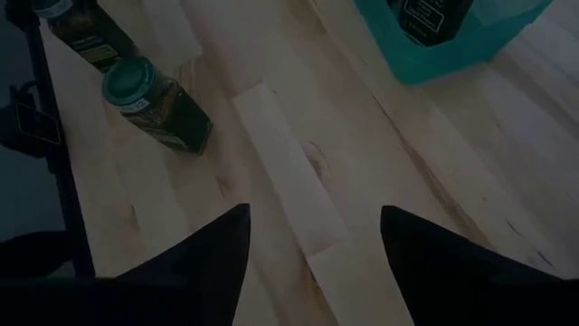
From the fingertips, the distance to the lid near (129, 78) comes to 20.0cm.
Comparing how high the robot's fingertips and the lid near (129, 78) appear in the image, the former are lower.
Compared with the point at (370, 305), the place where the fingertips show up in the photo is higher.
